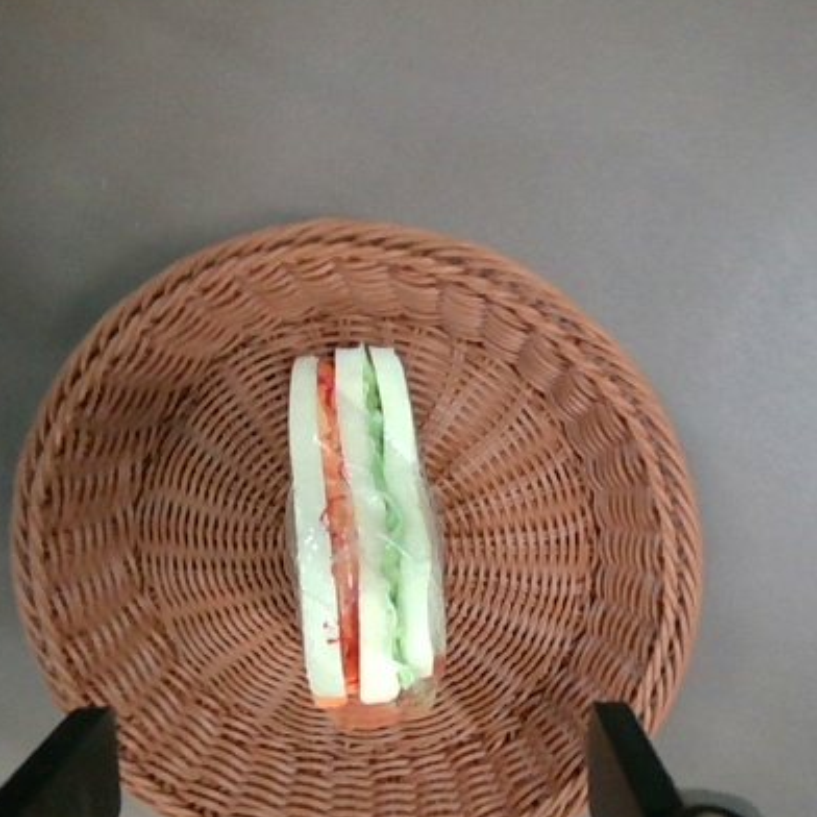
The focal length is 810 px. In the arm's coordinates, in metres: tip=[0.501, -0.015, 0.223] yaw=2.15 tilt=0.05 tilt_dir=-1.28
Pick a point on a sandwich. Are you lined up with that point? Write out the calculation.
Sandwich: at (361, 513)
Where the gripper would land: (450, 495)
Offset right in the picture: about -0.029 m
Offset up in the picture: about 0.009 m (measured in the arm's xy plane; from this camera angle, the point appears below the landing spot)
Picture right, in the arm's axes = (cos(yaw), sin(yaw)) = (cos(2.15), sin(2.15)) = (-0.547, 0.837)
Picture up, in the arm's axes = (-sin(yaw), cos(yaw)) = (-0.837, -0.547)
Move = offset right * picture right + offset up * picture up = -0.029 * (-0.547, 0.837) + 0.009 * (-0.837, -0.547) = (0.008, -0.029) m
Goal = tip + move = (0.501, -0.015) + (0.008, -0.029) = (0.509, -0.044) m
Distance to move = sqrt(0.008^2 + (-0.029)^2) = 0.030 m
Lined up (within 0.02 m)? 0.030 >= 0.02, so no
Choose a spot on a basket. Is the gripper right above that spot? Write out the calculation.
Basket: at (153, 574)
Where the gripper would land: (450, 495)
Offset right in the picture: about -0.144 m
Offset up in the picture: about -0.040 m
Picture right, in the arm's axes = (cos(yaw), sin(yaw)) = (cos(2.15), sin(2.15)) = (-0.547, 0.837)
Picture up, in the arm's axes = (-sin(yaw), cos(yaw)) = (-0.837, -0.547)
Move = offset right * picture right + offset up * picture up = -0.144 * (-0.547, 0.837) + (-0.040) * (-0.837, -0.547) = (0.112, -0.099) m
Goal = tip + move = (0.501, -0.015) + (0.112, -0.099) = (0.613, -0.114) m
Distance to move = sqrt(0.112^2 + (-0.099)^2) = 0.149 m
Lined up (within 0.02 m)? 0.149 >= 0.02, so no
